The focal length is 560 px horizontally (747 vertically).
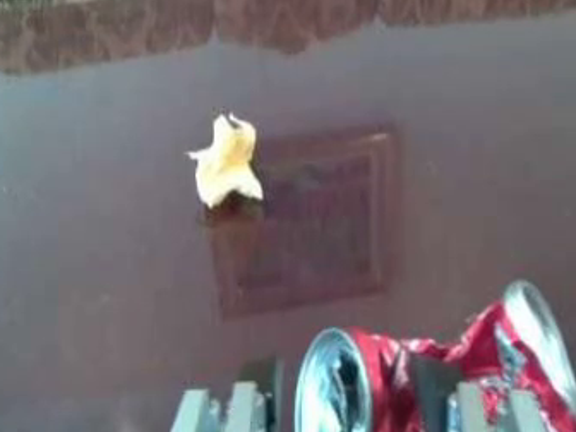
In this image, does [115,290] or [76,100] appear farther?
[76,100]

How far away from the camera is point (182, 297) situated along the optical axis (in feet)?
1.121

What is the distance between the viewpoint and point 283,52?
0.579 m

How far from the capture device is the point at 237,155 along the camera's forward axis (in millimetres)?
401

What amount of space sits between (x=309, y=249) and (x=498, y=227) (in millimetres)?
126

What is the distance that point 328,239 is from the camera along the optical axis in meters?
0.369

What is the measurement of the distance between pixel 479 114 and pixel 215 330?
10.81 inches

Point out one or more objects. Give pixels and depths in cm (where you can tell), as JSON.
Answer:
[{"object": "yellowish scrap", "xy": [225, 163], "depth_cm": 39.9}, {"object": "glossy table", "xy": [14, 294], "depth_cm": 35.4}, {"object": "crushed red can", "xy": [494, 352]}]

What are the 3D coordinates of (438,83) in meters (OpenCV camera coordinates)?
(0.139, -0.093, 0.509)

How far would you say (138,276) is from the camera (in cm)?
35.8

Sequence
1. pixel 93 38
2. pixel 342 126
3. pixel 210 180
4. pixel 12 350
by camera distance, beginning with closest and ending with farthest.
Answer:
1. pixel 12 350
2. pixel 210 180
3. pixel 342 126
4. pixel 93 38

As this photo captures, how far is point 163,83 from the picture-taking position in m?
0.547

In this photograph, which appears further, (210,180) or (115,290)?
(210,180)

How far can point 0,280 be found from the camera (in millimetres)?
363

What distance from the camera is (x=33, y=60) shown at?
604mm

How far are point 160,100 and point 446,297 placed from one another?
0.309 meters

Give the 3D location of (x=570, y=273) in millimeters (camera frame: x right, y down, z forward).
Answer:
(171, 26, 330)

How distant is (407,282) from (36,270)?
0.238m
